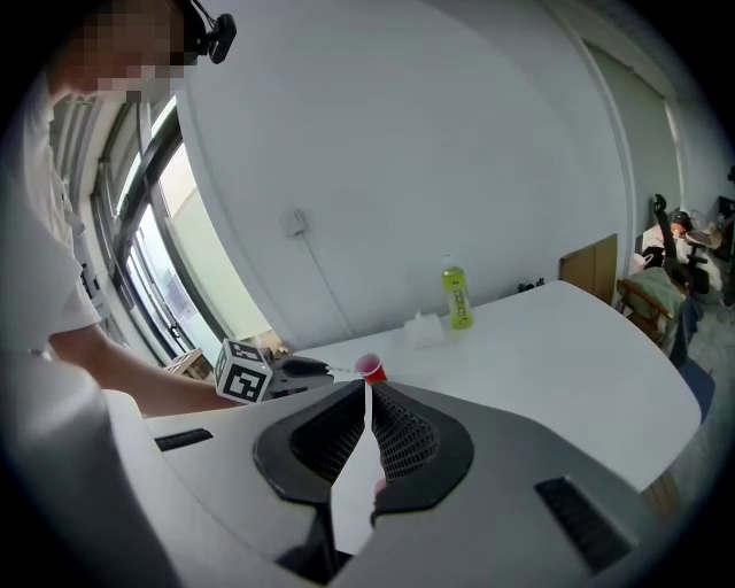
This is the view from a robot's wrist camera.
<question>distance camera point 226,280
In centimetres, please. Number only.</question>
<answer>99.1</answer>
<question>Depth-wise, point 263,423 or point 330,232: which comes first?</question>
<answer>point 263,423</answer>
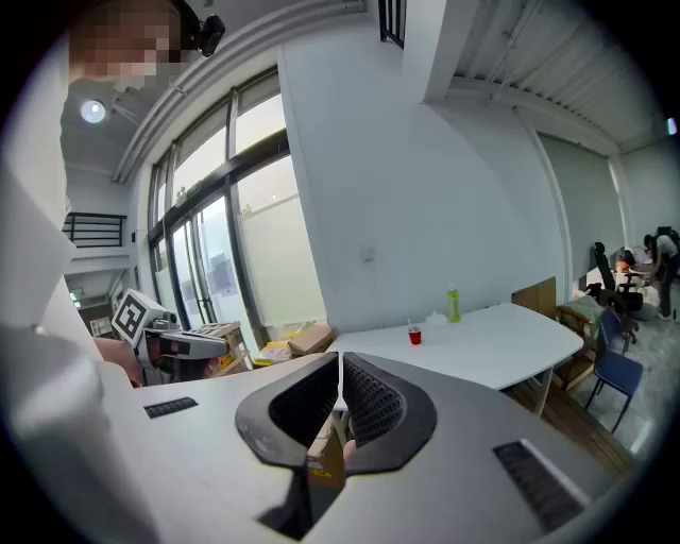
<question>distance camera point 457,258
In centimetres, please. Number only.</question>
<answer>91.7</answer>
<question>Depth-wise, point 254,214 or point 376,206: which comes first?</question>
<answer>point 376,206</answer>
